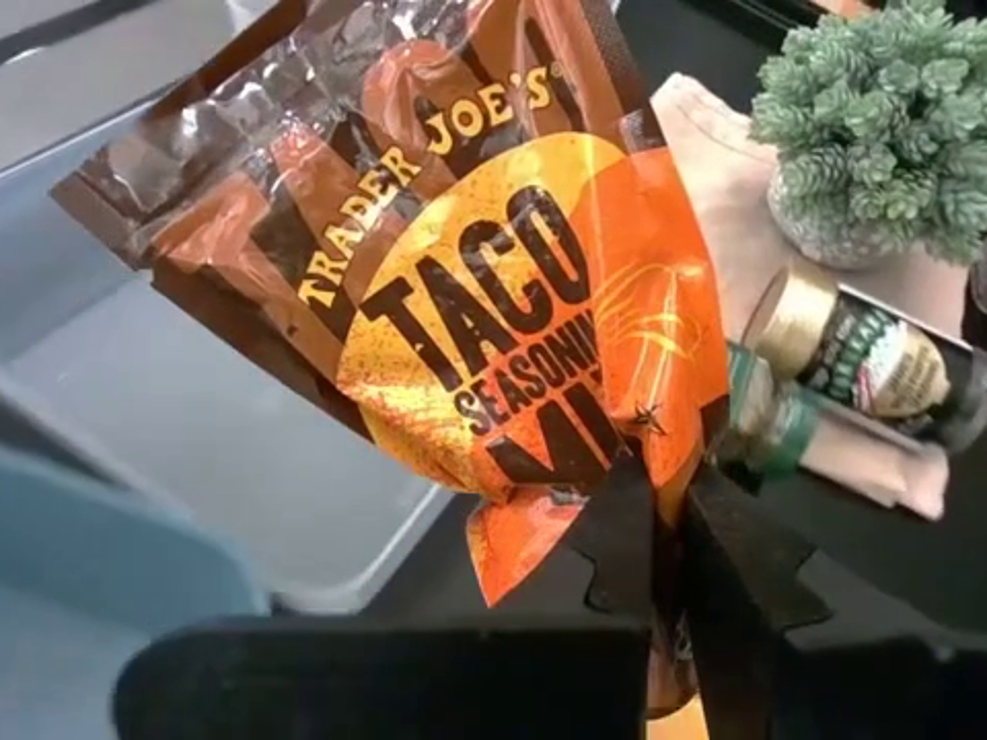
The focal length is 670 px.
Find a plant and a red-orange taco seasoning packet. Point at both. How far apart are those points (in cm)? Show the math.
Plant: at (899, 105), depth ≈ 31.1 cm
Red-orange taco seasoning packet: at (393, 196), depth ≈ 10.0 cm
Difference across the image ≈ 20.4 cm
Depth difference = 31.1 − 10.0 = 21.1 cm
Total distance = √(difference across the image² + depth difference²) = √(20.4² + 21.1²) = 29.3 cm
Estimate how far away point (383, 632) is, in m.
0.036
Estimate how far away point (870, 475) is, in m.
0.323
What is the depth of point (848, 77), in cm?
32.4
